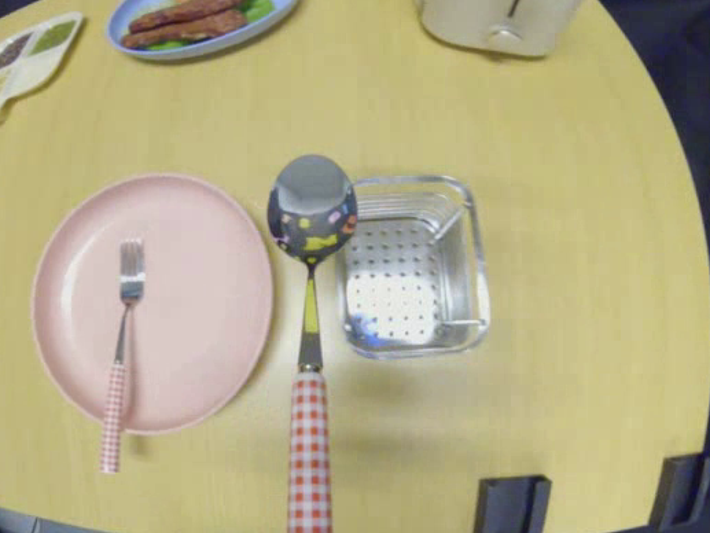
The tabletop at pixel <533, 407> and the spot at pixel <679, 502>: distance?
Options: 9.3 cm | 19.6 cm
19.6 cm
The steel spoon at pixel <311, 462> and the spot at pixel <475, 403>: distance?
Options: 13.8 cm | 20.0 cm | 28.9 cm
20.0 cm
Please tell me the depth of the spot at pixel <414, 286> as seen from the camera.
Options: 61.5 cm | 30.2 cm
30.2 cm
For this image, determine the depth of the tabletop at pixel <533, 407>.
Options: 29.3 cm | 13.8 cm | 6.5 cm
29.3 cm
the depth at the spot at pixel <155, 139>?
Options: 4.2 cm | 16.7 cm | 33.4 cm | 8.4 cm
33.4 cm
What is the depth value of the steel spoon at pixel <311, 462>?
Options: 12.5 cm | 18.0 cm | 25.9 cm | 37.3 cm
12.5 cm
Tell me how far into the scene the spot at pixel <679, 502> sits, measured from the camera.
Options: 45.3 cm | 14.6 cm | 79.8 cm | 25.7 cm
25.7 cm
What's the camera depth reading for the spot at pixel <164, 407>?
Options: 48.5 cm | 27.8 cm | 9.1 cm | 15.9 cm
27.8 cm
